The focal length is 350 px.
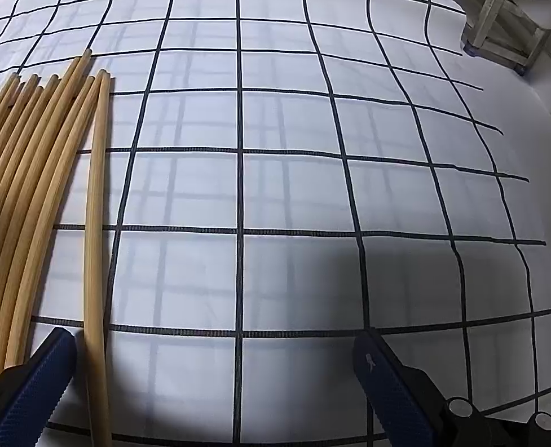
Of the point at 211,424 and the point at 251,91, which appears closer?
the point at 211,424

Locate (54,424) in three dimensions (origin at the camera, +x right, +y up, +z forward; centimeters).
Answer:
(-7.3, -6.9, 8.6)

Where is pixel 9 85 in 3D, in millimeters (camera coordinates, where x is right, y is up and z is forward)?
(-153, 87, 150)

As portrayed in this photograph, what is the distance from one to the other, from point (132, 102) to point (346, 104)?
0.355ft

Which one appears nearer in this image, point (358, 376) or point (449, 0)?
point (358, 376)

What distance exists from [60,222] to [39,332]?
46 mm

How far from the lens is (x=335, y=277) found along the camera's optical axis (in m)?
0.127

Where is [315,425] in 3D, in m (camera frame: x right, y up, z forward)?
(0.016, -0.067, 0.101)

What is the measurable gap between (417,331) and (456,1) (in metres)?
0.304

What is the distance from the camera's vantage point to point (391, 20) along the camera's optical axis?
216 mm

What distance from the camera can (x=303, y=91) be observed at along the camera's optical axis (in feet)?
0.560

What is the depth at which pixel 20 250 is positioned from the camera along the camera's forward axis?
10.9 cm

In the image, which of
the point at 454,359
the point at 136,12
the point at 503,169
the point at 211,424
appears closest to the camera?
the point at 211,424

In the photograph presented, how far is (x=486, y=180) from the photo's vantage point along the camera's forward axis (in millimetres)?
162

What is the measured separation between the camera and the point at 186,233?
127 mm

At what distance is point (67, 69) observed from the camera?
16.3cm

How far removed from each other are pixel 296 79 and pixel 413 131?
67mm

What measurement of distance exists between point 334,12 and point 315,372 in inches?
8.92

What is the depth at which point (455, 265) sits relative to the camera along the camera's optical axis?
137 millimetres

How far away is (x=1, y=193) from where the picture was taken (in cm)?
11.9

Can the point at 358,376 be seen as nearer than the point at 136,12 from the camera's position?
Yes

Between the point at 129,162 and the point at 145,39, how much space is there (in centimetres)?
9.9

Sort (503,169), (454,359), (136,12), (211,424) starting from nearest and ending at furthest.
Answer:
(211,424) < (454,359) < (503,169) < (136,12)
